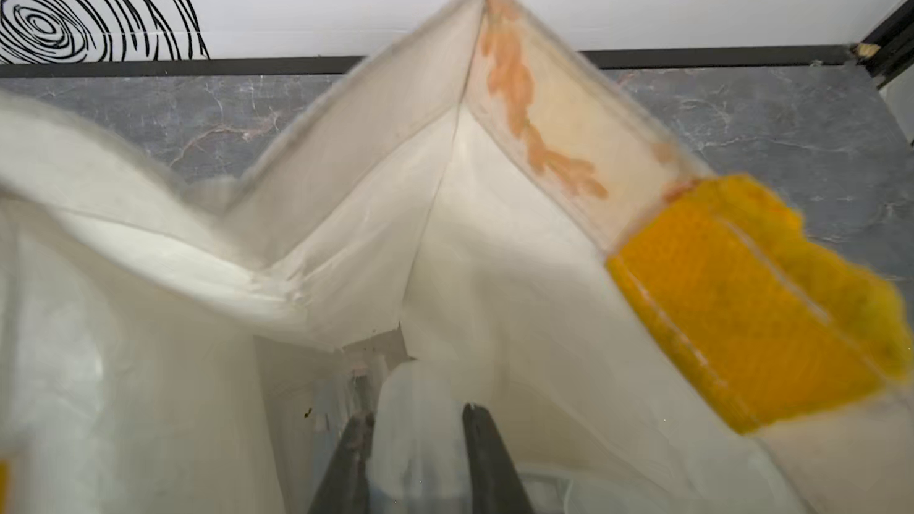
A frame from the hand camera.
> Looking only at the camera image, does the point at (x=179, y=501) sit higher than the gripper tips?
no
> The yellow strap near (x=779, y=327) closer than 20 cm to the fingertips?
yes
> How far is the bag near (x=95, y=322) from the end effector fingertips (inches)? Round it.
3 in
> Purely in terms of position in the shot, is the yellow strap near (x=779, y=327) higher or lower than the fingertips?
higher
